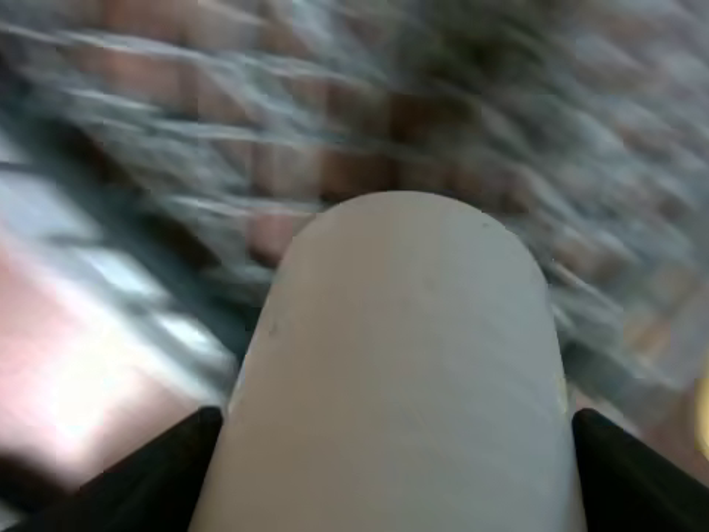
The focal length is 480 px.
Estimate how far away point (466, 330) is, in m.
0.082
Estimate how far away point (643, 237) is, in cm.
33.2
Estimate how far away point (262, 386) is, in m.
0.081
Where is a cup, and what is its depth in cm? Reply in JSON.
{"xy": [402, 368], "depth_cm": 7.5}
